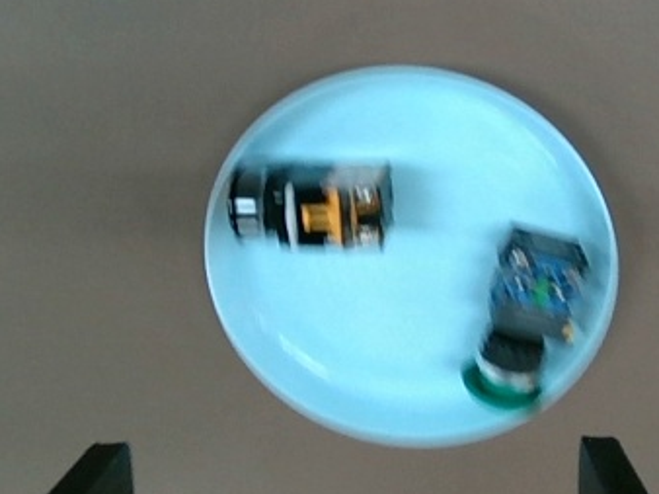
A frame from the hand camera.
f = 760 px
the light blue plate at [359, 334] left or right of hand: left
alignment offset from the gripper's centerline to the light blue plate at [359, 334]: 13 millimetres left, 35 millimetres down
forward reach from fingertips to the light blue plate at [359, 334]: 199 millimetres
